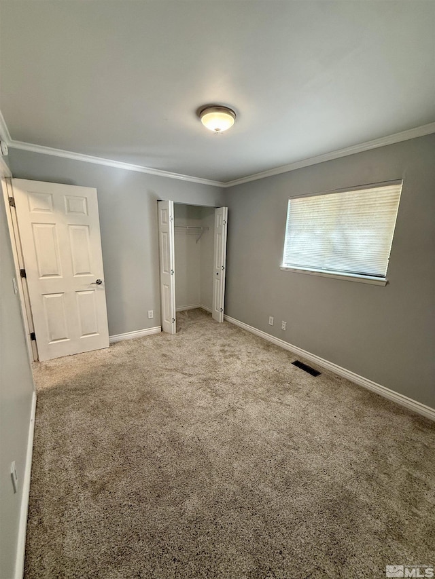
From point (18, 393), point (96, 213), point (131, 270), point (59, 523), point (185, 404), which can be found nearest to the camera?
point (59, 523)

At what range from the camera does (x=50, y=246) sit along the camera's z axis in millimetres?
2643

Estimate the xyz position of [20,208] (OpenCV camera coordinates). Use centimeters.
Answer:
(-216, -89, 242)

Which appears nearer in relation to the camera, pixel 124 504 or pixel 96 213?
pixel 124 504

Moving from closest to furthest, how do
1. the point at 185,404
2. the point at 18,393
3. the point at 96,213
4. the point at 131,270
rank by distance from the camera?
the point at 18,393, the point at 185,404, the point at 96,213, the point at 131,270

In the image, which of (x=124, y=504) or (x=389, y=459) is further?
(x=389, y=459)

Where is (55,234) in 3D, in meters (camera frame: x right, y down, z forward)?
(-1.94, -0.66, 2.65)

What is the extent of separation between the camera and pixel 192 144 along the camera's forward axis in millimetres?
2348

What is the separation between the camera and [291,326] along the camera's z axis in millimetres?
3189

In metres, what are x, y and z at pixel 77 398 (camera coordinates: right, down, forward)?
(-1.38, 1.07, 2.18)

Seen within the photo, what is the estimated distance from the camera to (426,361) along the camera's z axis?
2.05 m

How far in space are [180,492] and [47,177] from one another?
3403 mm

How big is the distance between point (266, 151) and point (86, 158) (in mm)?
2224

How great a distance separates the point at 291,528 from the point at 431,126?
10.1 ft

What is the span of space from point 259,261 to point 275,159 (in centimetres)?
142

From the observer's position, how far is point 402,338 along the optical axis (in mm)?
2174

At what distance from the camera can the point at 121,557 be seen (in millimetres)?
1089

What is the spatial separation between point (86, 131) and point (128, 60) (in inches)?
44.8

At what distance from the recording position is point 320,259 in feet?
9.16

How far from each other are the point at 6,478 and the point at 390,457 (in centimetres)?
240

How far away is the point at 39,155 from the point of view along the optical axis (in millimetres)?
2547

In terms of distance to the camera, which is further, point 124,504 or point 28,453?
point 28,453

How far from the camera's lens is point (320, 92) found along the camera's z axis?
4.89 ft
